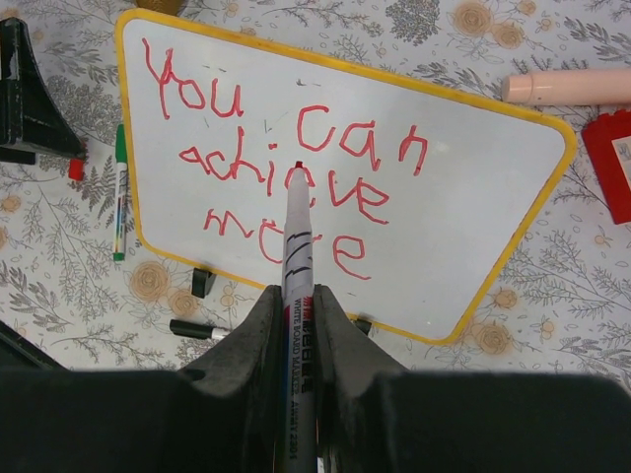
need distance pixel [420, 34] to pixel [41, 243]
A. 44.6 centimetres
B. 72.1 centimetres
A

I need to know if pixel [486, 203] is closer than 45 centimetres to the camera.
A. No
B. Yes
B

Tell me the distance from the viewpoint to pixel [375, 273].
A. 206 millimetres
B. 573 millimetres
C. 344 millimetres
C

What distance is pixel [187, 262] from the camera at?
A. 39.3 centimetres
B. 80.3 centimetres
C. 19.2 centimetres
A

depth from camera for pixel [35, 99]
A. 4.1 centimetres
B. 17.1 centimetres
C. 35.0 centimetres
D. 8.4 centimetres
C

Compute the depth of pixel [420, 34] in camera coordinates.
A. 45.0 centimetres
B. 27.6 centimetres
A

